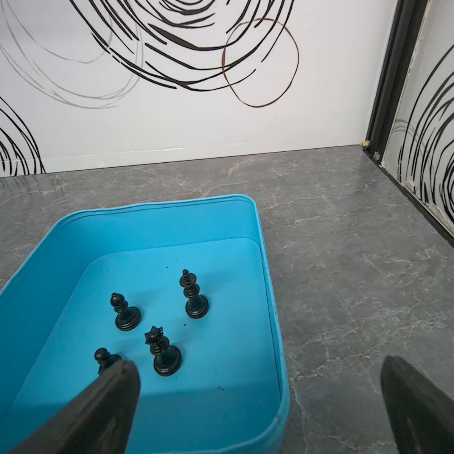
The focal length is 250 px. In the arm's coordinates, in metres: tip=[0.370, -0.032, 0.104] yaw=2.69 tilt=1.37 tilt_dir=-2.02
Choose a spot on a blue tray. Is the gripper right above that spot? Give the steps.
Blue tray: at (21, 283)
Spot straight below the gripper: (264, 446)
Error right in the image: about -0.175 m
Error up in the image: about 0.082 m
Image right, in the arm's axes = (cos(yaw), sin(yaw)) = (cos(2.69), sin(2.69)) = (-0.900, 0.436)
Image up, in the arm's axes = (-sin(yaw), cos(yaw)) = (-0.436, -0.900)
Move = error right * image right + error up * image up = -0.175 * (-0.900, 0.436) + 0.082 * (-0.436, -0.900) = (0.122, -0.150) m
New position = tip + move = (0.370, -0.032) + (0.122, -0.150) = (0.492, -0.182) m
Distance to move = sqrt(0.122^2 + (-0.150)^2) = 0.193 m
Lined up (within 0.02 m)? 0.193 >= 0.02, so no
